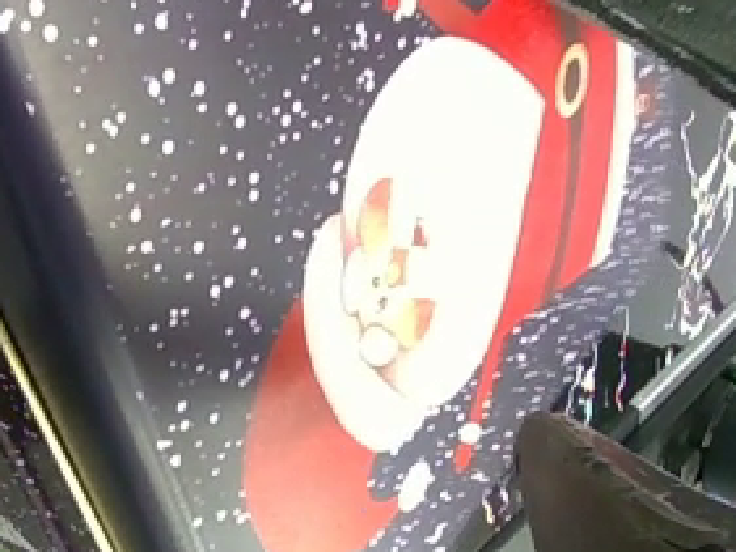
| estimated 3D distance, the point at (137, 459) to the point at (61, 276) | 2.8 cm |
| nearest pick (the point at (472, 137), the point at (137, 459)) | the point at (137, 459) |
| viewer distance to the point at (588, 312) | 23.0 cm |
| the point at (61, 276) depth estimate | 10.7 cm |
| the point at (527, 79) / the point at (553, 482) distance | 7.3 cm |
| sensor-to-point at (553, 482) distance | 14.1 cm |
